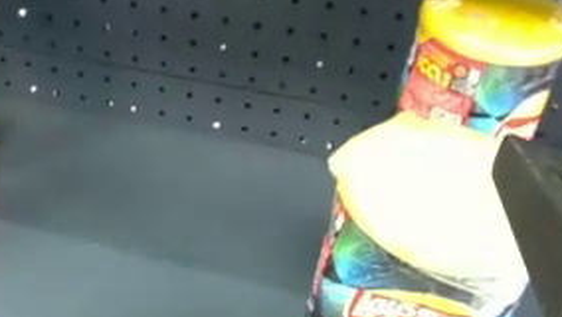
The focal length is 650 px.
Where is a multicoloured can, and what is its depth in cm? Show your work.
Location: (495, 38)
Endpoints: (415, 36), (555, 73)
Size in the image = sqrt((555 - 415)**2 + (73 - 36)**2) = 145 px
Real size ~ 6.4 cm
Distance from the camera = focal length * real size / size in the image = 650 * 6.4 / 145 = 28.7 cm
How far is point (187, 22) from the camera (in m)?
0.51
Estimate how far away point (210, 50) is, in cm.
52.0
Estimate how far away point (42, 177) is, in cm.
51.8
